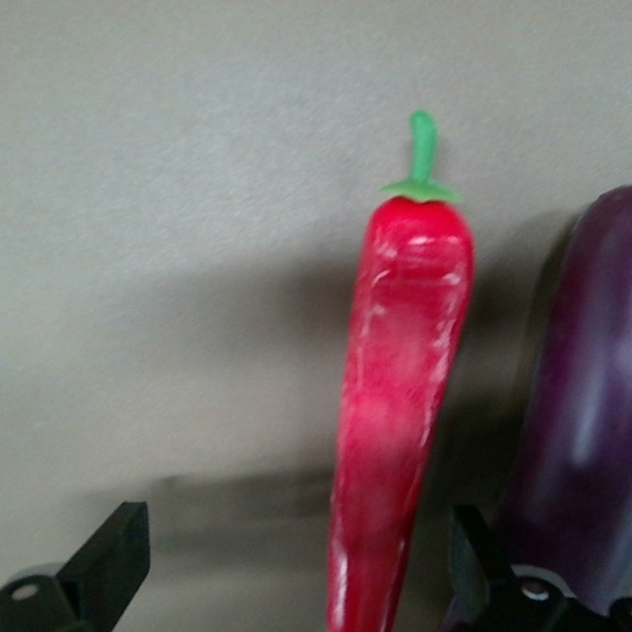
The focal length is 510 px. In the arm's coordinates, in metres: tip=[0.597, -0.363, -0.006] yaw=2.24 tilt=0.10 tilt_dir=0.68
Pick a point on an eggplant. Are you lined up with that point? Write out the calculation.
Eggplant: pixel (590, 486)
Going straight down, the gripper lands at: (301, 514)
Error right in the image ≈ 0.076 m
Error up in the image ≈ 0.025 m
Image right, in the arm's axes = (cos(yaw), sin(yaw)) = (cos(2.24), sin(2.24)) = (-0.620, 0.784)
Image up, in the arm's axes = (-sin(yaw), cos(yaw)) = (-0.784, -0.620)
Move = error right × image right + error up × image up = 0.076 × (-0.620, 0.784) + 0.025 × (-0.784, -0.620) = (-0.067, 0.044) m
Target = tip + move = (0.597, -0.363) + (-0.067, 0.044) = (0.530, -0.319) m
Length of the move = √((-0.067)² + 0.044²) = 0.080 m
Lined up (within 0.02 m)? 0.080 ≥ 0.02, so no
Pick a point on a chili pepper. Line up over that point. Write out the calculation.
Chili pepper: pixel (415, 269)
Going straight down, the gripper lands at: (301, 514)
Error right in the image ≈ 0.033 m
Error up in the image ≈ 0.080 m
Image right, in the arm's axes = (cos(yaw), sin(yaw)) = (cos(2.24), sin(2.24)) = (-0.620, 0.784)
Image up, in the arm's axes = (-sin(yaw), cos(yaw)) = (-0.784, -0.620)
Move = error right × image right + error up × image up = 0.033 × (-0.620, 0.784) + 0.080 × (-0.784, -0.620) = (-0.083, -0.024) m
Target = tip + move = (0.597, -0.363) + (-0.083, -0.024) = (0.514, -0.387) m
Length of the move = √((-0.083)² + (-0.024)²) = 0.086 m
Lined up already (within 0.02 m)? 0.086 ≥ 0.02, so no
